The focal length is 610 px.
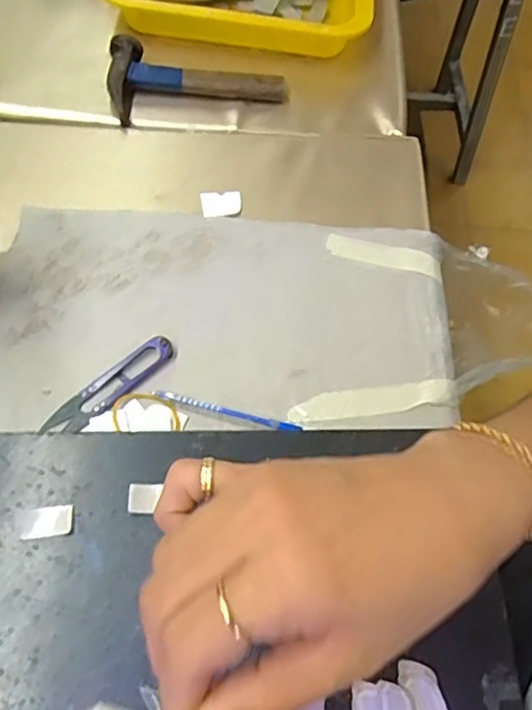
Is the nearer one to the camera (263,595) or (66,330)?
(263,595)

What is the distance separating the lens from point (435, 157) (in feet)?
4.88

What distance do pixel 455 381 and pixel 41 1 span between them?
539 mm

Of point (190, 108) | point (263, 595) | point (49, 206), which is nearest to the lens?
point (263, 595)

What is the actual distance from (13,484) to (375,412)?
0.760 feet

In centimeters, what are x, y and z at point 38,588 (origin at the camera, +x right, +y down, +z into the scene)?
(-11.8, 12.2, 31.8)

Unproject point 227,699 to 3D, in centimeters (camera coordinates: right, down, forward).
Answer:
(-1.2, 10.6, 19.0)

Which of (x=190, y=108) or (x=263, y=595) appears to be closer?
(x=263, y=595)

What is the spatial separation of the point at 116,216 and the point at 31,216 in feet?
0.22

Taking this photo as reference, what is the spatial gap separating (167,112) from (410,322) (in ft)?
0.96

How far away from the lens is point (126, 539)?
332 mm

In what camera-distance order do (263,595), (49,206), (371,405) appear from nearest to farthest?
(263,595)
(371,405)
(49,206)

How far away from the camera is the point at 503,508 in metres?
0.22

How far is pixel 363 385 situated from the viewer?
16.86 inches

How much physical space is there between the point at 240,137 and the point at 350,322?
0.20m

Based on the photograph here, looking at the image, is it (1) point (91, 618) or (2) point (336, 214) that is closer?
(1) point (91, 618)

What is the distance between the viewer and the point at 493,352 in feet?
2.05

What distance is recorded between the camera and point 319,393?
423mm

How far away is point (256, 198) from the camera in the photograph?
1.622 feet

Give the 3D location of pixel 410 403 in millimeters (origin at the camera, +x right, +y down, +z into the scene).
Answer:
(99, 33, 420)

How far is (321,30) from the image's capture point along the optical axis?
1.788 ft

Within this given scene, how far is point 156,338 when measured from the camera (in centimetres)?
42.3

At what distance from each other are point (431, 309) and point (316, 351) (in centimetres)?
9.6
